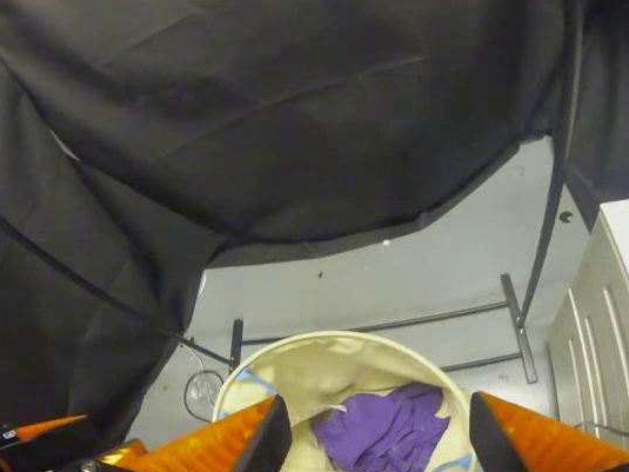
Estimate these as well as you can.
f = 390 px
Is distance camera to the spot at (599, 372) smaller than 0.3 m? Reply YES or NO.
NO

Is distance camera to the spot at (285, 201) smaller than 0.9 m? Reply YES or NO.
NO

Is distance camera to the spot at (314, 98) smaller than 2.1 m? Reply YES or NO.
YES

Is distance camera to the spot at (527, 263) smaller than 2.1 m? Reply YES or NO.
YES

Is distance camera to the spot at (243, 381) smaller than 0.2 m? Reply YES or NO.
NO

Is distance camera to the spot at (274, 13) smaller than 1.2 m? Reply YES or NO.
YES

